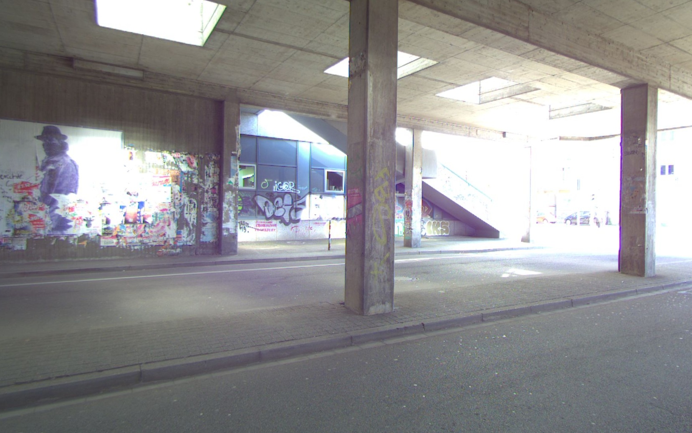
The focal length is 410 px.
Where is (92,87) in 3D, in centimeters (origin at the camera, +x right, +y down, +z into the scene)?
(-657, -321, 1088)

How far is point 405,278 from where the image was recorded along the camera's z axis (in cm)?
840

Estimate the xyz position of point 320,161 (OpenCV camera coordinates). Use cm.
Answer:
(-109, -229, 1795)

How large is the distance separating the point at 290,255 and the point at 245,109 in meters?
6.79

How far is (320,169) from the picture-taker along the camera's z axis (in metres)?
17.8

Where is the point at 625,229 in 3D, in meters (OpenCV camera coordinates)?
(6.25, 0.27, 8.92)

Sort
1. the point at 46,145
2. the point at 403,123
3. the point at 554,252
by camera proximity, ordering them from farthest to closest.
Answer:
the point at 403,123, the point at 554,252, the point at 46,145

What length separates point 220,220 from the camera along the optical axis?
1236 cm

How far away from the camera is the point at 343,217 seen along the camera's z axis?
18.1 ft

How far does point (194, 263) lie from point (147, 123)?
3.95 meters

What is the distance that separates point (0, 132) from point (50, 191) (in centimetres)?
162

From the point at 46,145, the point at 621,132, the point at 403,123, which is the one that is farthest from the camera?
the point at 403,123

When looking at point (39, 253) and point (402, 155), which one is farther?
point (402, 155)

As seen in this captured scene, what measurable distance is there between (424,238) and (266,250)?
8.06 m

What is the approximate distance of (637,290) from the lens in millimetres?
7262

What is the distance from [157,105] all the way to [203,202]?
2.89m

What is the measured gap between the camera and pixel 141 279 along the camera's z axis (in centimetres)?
835

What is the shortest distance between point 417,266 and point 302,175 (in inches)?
328

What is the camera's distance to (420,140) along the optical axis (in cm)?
1686

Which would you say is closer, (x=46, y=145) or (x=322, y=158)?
(x=46, y=145)

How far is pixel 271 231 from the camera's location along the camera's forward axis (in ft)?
55.7

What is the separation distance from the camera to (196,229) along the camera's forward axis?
12263 millimetres
